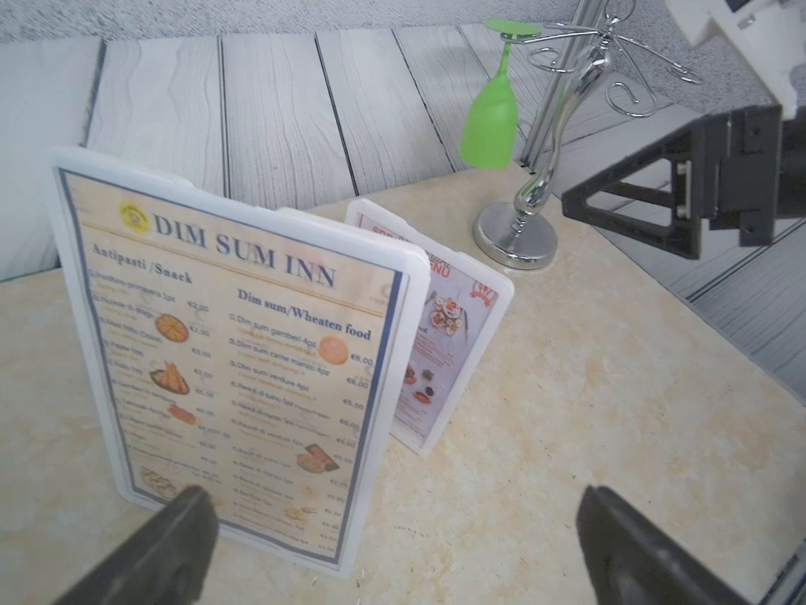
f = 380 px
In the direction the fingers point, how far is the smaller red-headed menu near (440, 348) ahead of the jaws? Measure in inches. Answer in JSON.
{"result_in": 8.7}
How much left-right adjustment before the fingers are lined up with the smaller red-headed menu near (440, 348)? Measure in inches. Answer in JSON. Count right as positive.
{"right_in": 2.0}
